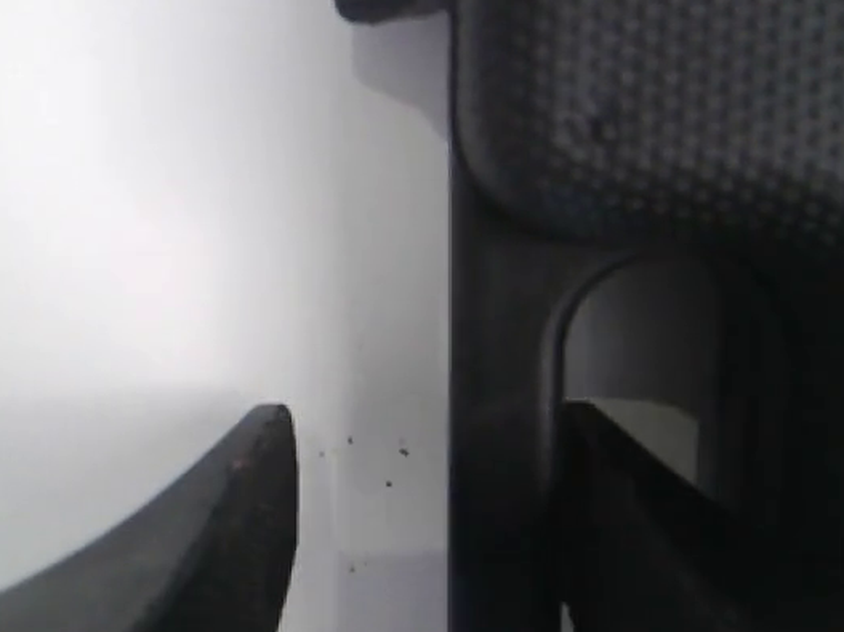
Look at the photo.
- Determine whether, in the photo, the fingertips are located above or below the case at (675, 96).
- Below
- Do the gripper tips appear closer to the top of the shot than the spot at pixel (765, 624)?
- Yes
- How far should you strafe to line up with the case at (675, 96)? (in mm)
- Right 22 millimetres
